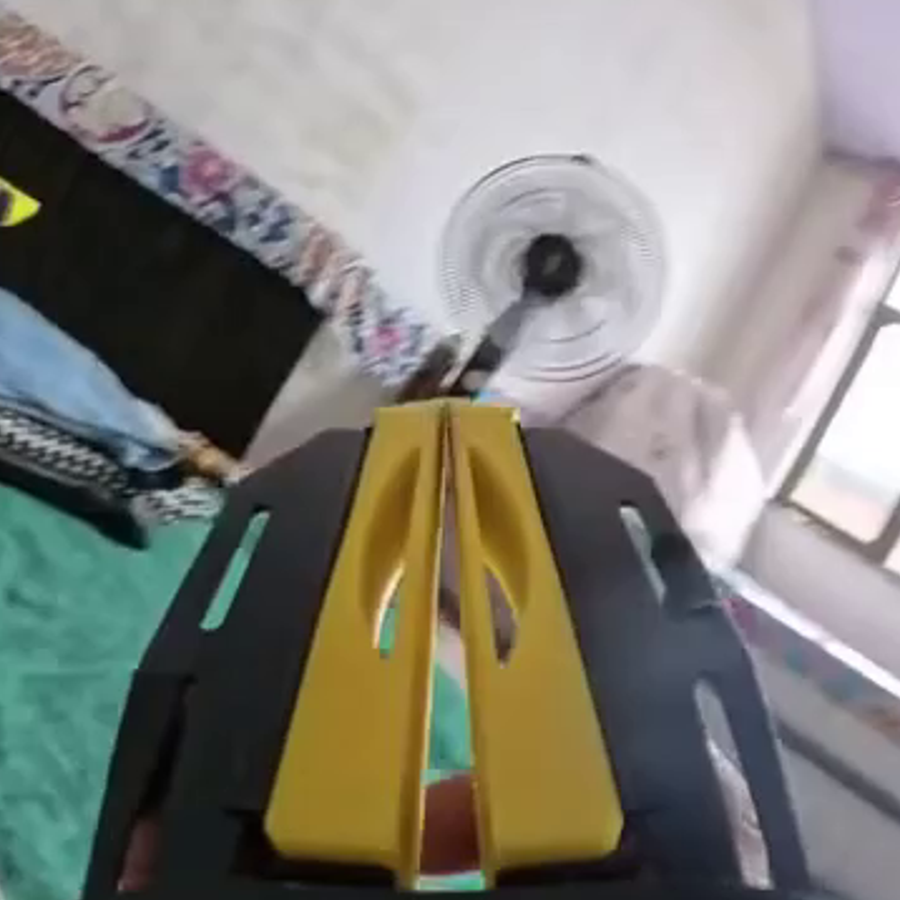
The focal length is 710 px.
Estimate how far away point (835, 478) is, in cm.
444.9
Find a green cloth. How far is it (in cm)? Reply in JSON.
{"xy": [36, 629], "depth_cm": 81.4}
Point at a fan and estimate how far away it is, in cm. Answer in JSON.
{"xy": [556, 260], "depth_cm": 202.3}
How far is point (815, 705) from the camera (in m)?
1.88
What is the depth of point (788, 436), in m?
4.39
